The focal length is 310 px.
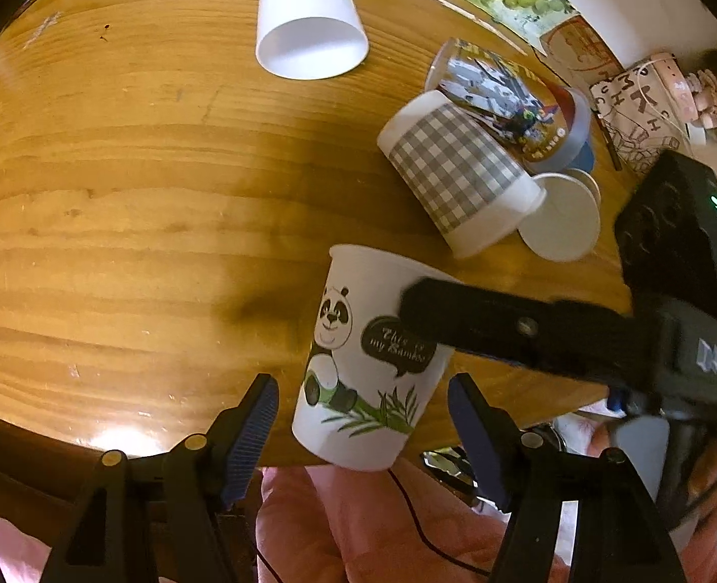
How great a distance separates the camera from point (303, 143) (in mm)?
168

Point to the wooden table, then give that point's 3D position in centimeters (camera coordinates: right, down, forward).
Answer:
(106, 213), at (-13.6, -4.3, 12.3)

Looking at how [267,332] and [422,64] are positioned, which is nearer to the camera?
[267,332]

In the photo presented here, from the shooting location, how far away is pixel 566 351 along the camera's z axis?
63 millimetres

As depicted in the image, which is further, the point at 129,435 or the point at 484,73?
the point at 484,73

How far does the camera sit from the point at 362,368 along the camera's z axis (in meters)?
0.101

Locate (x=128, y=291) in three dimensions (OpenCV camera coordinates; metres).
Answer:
(-0.118, -0.001, 0.127)

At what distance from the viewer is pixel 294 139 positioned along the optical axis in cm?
16.6

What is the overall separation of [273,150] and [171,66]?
10.5cm

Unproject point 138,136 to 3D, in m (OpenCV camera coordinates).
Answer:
(-0.128, -0.091, 0.130)

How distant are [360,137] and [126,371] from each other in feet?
0.635

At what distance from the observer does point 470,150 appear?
0.139m

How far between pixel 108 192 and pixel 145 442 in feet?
0.452

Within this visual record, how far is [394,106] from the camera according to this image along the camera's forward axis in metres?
0.195

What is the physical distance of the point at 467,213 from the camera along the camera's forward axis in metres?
0.149

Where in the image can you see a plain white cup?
(309, 26)

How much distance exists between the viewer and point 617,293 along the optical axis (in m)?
0.314

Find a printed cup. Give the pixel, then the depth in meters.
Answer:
(502, 97), 0.167 meters

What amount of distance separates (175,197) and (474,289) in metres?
0.150

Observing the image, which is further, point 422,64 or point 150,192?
point 422,64

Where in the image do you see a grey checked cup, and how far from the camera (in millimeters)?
(456, 182), 145 millimeters
